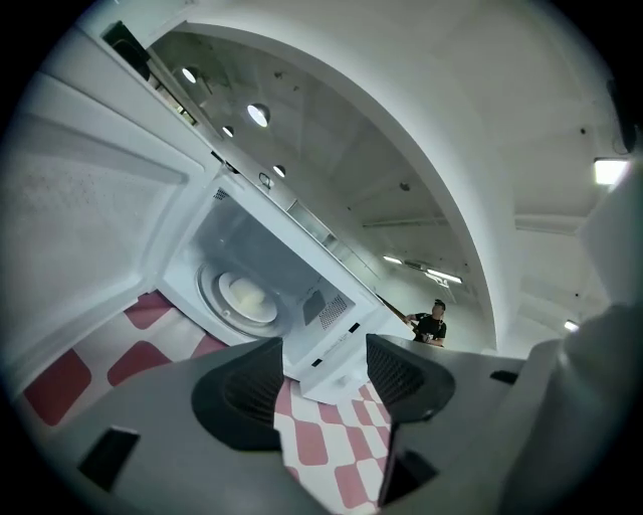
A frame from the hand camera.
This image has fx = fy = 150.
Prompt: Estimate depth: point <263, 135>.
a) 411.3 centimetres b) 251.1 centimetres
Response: a) 411.3 centimetres

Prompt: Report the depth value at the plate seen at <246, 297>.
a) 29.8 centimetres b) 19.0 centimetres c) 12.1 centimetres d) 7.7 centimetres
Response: a) 29.8 centimetres

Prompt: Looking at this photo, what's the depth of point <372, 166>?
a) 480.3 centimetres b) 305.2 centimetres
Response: b) 305.2 centimetres

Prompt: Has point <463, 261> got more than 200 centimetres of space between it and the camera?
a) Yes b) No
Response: a) Yes

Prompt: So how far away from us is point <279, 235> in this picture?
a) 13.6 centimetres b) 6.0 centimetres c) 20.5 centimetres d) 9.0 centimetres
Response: c) 20.5 centimetres

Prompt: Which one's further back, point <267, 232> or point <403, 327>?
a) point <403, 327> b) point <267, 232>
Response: b) point <267, 232>

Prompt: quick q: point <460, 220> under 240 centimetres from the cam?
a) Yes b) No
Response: a) Yes

